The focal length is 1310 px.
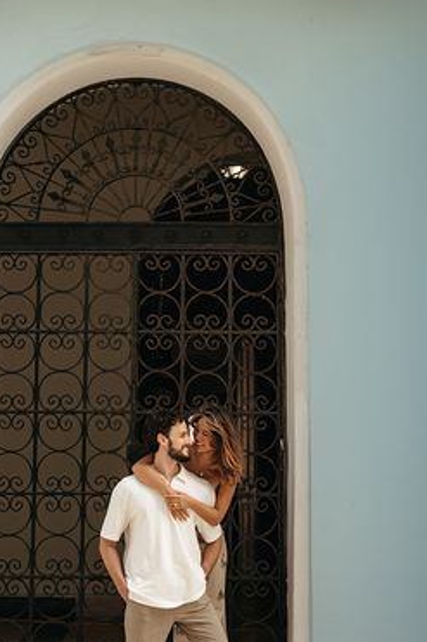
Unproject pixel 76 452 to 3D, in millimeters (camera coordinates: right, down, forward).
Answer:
(-1071, 1027, 10318)

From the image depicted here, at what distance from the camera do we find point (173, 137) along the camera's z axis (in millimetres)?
7838

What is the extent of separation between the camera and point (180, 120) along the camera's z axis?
7.94 metres

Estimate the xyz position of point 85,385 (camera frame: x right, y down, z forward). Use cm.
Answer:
(-73, 36, 750)

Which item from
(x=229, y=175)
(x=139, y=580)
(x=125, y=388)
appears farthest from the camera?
(x=125, y=388)

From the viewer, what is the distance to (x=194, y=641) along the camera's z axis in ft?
22.1

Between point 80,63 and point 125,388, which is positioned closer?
point 80,63

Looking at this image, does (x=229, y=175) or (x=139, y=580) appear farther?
(x=229, y=175)

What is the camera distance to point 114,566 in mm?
6656

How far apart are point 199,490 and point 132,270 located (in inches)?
56.6

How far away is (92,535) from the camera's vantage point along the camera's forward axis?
29.4 ft

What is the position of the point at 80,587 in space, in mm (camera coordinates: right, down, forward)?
(-762, 1517, 7568)

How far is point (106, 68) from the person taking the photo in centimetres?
749

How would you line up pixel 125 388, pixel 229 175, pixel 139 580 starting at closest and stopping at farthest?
pixel 139 580 → pixel 229 175 → pixel 125 388

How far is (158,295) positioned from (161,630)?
1939 mm

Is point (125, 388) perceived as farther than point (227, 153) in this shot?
Yes

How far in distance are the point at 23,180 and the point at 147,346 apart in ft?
4.46

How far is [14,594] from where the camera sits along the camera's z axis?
805cm

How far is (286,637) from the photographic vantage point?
7526 mm

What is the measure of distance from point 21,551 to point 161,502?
4061mm

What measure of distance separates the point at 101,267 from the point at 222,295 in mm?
1648

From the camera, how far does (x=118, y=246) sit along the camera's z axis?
7.71m

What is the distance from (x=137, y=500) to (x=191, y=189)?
2.15 m
